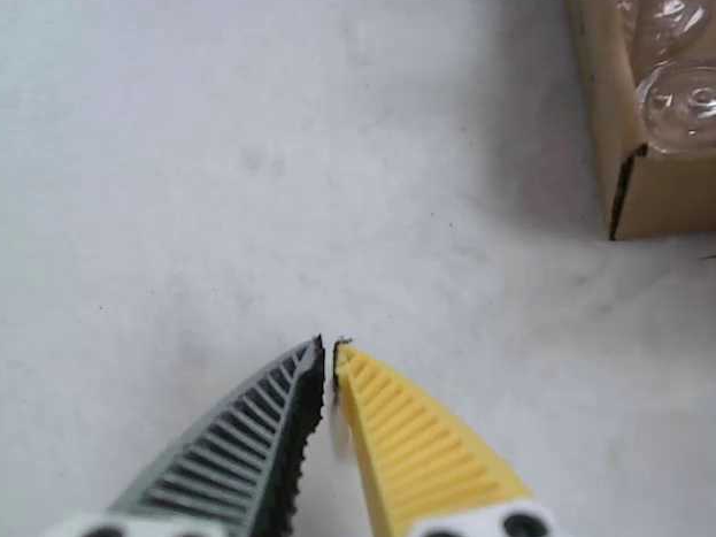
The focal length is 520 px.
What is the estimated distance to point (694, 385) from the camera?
0.462ft

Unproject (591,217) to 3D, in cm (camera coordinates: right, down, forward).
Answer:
(7.5, -1.6, 16.6)

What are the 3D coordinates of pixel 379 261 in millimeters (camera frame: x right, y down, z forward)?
(8, -3, 189)

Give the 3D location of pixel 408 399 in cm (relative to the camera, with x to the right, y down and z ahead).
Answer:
(1.1, 2.9, 11.3)

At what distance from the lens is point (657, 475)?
0.137 metres

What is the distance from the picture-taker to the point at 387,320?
0.591 ft

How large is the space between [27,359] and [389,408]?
7.76 inches

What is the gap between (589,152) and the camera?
174 millimetres

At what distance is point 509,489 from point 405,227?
116mm

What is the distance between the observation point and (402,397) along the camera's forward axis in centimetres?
11.3

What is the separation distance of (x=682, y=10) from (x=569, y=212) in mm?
74

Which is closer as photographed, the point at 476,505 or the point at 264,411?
the point at 476,505

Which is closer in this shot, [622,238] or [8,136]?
[622,238]

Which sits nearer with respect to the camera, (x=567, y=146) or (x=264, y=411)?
(x=264, y=411)

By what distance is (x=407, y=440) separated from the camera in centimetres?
10.2

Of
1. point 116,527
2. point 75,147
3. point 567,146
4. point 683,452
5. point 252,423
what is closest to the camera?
point 116,527

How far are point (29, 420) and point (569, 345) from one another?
0.216 m

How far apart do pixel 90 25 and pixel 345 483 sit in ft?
0.980

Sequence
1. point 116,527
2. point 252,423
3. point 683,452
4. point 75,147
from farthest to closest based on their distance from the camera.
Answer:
point 75,147 → point 683,452 → point 252,423 → point 116,527

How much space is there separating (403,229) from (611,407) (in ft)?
0.289

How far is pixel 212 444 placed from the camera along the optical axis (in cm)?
9.7

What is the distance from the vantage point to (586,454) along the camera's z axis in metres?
0.145

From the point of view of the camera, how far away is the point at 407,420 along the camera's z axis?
107 millimetres
